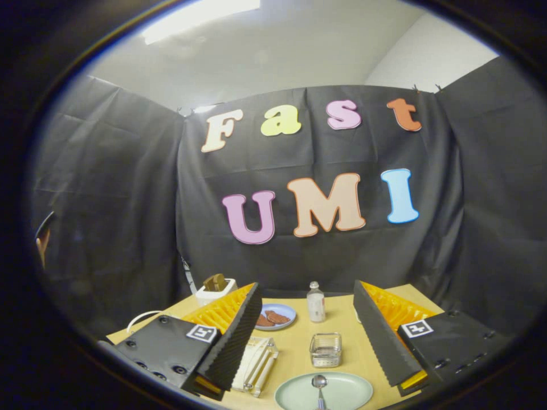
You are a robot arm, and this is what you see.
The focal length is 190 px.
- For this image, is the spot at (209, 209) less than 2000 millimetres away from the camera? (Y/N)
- Y
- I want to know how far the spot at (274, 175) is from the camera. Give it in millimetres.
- 1006 millimetres
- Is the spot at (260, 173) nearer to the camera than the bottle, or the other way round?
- the bottle
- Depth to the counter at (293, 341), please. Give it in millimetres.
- 449 millimetres
